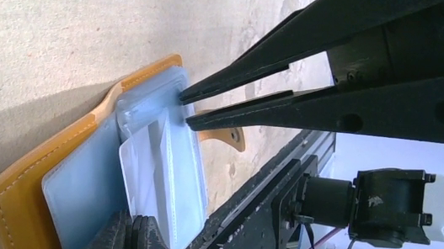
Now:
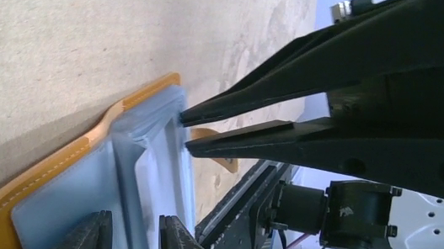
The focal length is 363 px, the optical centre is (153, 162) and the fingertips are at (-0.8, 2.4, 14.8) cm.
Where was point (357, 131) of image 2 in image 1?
[354, 86]
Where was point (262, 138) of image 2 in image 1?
[259, 105]
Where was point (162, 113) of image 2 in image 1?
[163, 93]
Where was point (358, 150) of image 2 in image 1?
[355, 104]
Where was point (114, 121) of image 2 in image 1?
[116, 102]
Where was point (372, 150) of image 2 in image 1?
[369, 104]
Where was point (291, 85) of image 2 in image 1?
[285, 50]
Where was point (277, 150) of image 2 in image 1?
[274, 114]
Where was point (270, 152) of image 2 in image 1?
[267, 117]
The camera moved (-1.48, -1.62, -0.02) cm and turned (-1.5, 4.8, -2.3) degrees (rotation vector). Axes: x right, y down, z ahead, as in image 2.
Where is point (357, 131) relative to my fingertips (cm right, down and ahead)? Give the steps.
In image 1: (354, 86)
Lens distortion: small
Without the rotation = (354, 86) rotated by (1.5, -4.8, 2.3) degrees = (320, 87)
Disparity in y = 87 - 131 = -44 px
Pixels from centre = 87 - 162 = -75 px
Depth = (focal length × move down - pixels from centre × move ahead) / disparity = (363 × (-1.62) - (-75) × (-0.02)) / (-44) = (-588.06 - 1.5) / (-44) = -589.56 / (-44) = 13.4 cm
Right of the camera = (x - centre x) × depth / focal length = (357 - 153) × 13.4 / 363 = 7.5 cm
Down from the camera = (y - centre y) × depth / focal length = (131 - 162) × 13.4 / 363 = -1.1 cm
Offset = (right, down, depth) - fingertips = (7.5, -1.1, 13.4) - (-0.8, 2.4, 14.8) = (8.3, -3.5, -1.4) cm
Between the fingers? no
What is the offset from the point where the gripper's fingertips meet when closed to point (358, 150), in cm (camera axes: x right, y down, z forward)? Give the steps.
In image 1: (355, 104)
Lens distortion: small
Without the rotation = (355, 104) rotated by (1.5, -4.8, 2.3) degrees = (320, 104)
Disparity in y = 104 - 150 = -46 px
Pixels from centre = 104 - 162 = -58 px
Depth = (focal length × move down - pixels from centre × move ahead) / disparity = (363 × (-1.62) - (-58) × (-0.02)) / (-46) = (-588.06 - 1.16) / (-46) = -589.22 / (-46) = 12.8 cm
Right of the camera = (x - centre x) × depth / focal length = (358 - 153) × 12.8 / 363 = 7.2 cm
Down from the camera = (y - centre y) × depth / focal length = (150 - 162) × 12.8 / 363 = -0.4 cm
Offset = (right, down, depth) - fingertips = (7.2, -0.4, 12.8) - (-0.8, 2.4, 14.8) = (8.0, -2.8, -2.0) cm
Between the fingers? no
